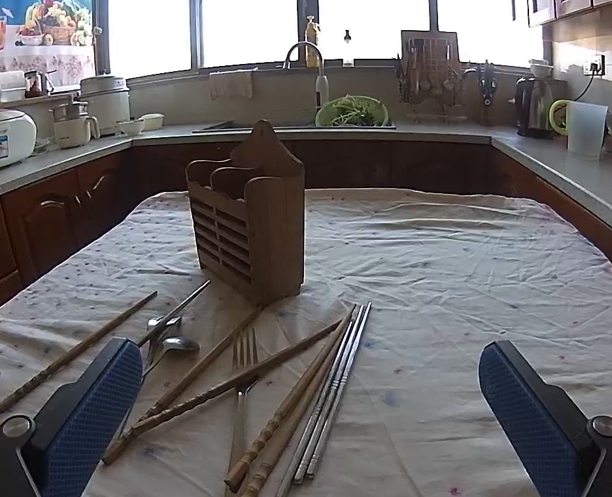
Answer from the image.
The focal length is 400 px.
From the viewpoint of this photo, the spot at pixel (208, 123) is 1.922 meters away.
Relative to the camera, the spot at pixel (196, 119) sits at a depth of 2.005 meters.
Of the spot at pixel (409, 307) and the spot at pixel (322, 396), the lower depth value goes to the spot at pixel (322, 396).
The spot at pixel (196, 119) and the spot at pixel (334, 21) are 0.898 meters apart.
